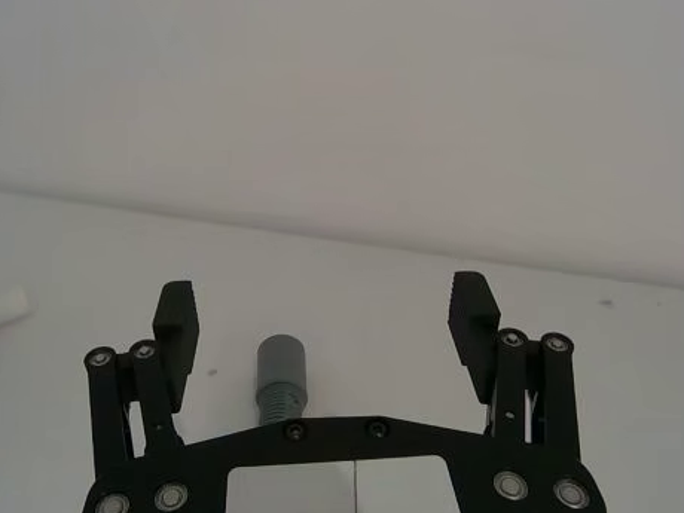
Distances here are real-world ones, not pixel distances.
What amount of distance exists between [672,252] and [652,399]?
0.413 ft

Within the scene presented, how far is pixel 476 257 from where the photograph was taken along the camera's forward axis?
47.1cm

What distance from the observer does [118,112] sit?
18.02 inches

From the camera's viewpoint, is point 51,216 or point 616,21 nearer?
point 616,21

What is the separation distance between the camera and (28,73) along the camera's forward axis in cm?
45.5

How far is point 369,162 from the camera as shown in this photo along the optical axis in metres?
0.44

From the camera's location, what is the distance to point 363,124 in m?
0.42

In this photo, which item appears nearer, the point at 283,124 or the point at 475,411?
the point at 475,411

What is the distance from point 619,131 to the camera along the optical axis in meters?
0.39

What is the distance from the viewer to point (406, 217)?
0.46 m

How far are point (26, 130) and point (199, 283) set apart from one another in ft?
0.73

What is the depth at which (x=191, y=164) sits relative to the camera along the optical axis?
0.47m

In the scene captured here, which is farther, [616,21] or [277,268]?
[277,268]

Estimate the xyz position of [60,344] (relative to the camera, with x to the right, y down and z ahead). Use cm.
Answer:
(-18.0, 5.6, 36.2)

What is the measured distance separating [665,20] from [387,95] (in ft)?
0.56

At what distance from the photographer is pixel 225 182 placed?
47.4 centimetres

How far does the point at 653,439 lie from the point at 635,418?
0.050 feet

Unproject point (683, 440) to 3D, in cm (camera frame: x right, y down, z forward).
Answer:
(18.9, 10.2, 33.9)

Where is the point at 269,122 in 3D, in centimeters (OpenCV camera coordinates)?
(-5.5, -10.1, 43.6)

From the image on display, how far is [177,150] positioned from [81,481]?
0.878 ft
